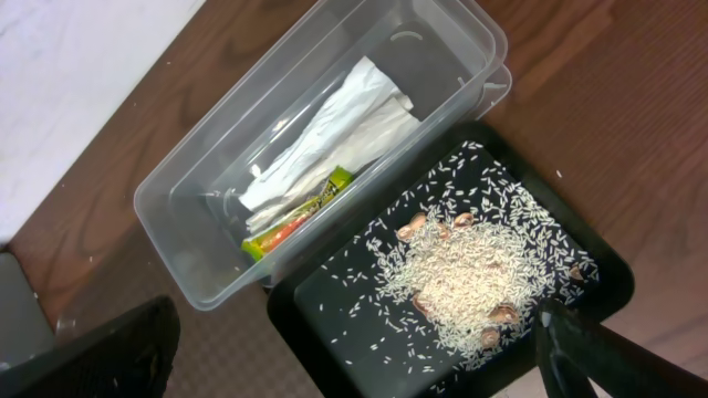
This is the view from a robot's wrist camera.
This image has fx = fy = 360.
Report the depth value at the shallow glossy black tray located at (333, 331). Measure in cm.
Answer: 36.8 cm from the camera.
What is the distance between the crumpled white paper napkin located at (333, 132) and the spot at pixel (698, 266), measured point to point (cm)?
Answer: Approximately 32.3 cm.
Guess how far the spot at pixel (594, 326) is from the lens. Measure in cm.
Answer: Looks like 7.6 cm.
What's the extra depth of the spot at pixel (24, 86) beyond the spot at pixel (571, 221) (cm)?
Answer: About 7.5 cm.
